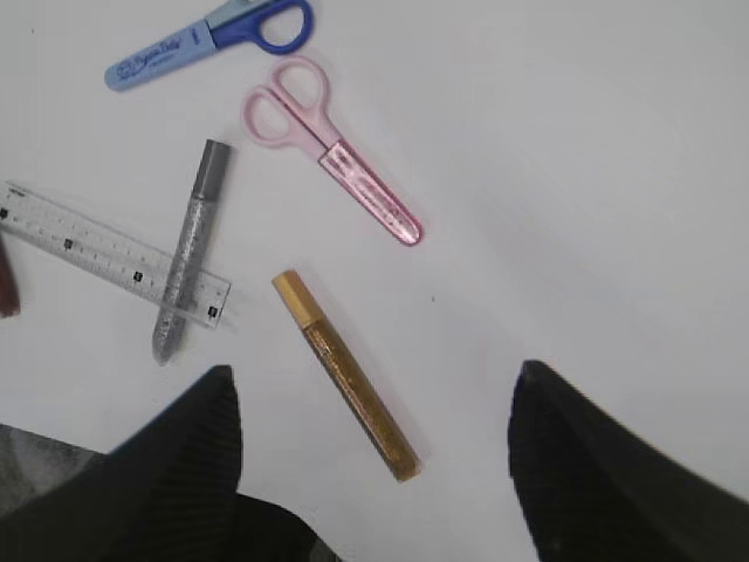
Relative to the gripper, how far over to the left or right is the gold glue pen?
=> left: 12 mm
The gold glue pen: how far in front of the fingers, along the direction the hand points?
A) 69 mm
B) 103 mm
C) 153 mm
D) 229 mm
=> C) 153 mm
